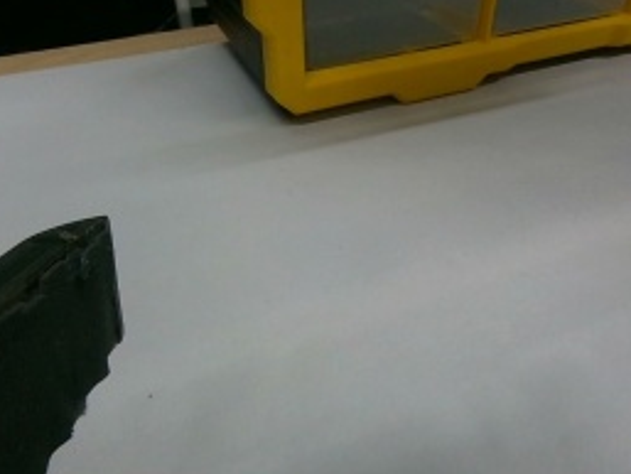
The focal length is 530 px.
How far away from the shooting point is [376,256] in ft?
0.700

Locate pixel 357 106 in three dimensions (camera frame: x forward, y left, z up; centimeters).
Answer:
(30.9, -2.4, 7.6)

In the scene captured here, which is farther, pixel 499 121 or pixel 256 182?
pixel 499 121

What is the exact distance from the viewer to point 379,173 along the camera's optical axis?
0.843 ft

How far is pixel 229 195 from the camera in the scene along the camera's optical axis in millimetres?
248

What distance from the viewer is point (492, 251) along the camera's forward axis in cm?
21.3

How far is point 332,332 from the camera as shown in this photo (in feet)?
0.607

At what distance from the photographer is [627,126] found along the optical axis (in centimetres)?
28.6

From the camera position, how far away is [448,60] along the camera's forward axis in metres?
0.301

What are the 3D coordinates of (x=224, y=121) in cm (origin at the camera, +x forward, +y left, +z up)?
(30.0, 5.1, 6.5)

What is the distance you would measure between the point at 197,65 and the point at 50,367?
0.316 meters

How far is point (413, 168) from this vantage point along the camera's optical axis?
0.852 ft

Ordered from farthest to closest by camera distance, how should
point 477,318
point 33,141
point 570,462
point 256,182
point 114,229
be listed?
1. point 33,141
2. point 256,182
3. point 114,229
4. point 477,318
5. point 570,462

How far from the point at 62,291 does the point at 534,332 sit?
155mm

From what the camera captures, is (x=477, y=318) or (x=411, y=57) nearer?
(x=477, y=318)

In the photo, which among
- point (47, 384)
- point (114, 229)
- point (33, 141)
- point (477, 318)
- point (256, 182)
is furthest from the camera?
point (33, 141)

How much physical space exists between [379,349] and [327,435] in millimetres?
35

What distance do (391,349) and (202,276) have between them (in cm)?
7.8

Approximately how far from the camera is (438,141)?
279 millimetres

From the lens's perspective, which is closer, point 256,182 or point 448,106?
point 256,182

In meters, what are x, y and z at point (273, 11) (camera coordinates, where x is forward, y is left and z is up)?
(0.246, 0.019, 0.106)

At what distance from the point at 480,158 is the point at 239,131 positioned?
128 mm

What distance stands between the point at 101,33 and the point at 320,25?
1.481m
